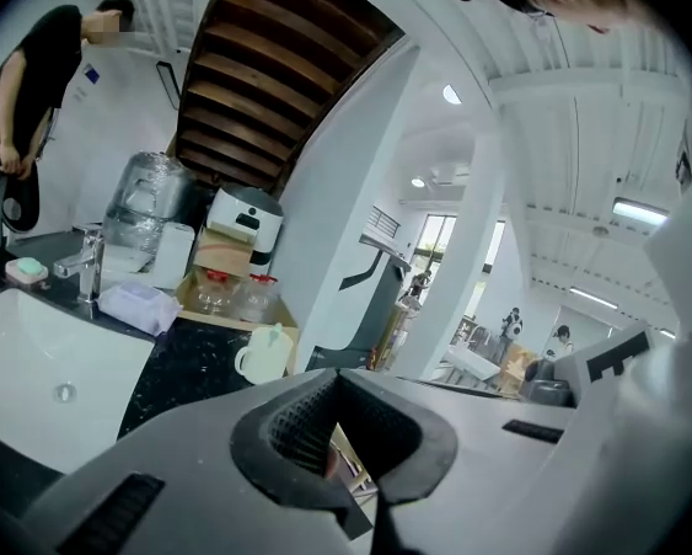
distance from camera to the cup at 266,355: 0.32 m
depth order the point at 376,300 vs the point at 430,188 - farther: The point at 430,188
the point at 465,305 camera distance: 1.24 m
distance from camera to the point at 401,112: 0.79 m
